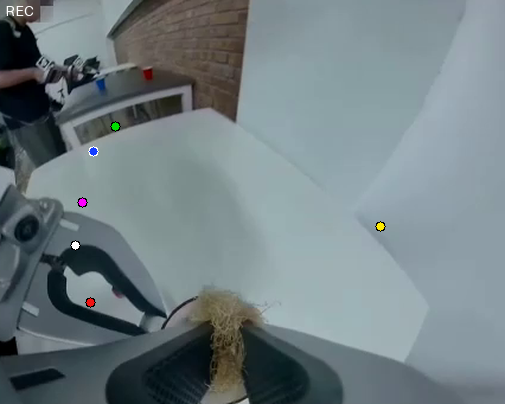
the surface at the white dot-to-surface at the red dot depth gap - 0.07 meters.
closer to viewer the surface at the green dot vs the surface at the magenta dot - The surface at the magenta dot.
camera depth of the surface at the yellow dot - 0.31 meters.
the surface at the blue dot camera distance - 0.38 meters.
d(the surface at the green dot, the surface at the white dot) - 2.72 meters.
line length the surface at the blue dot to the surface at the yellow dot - 0.70 meters.
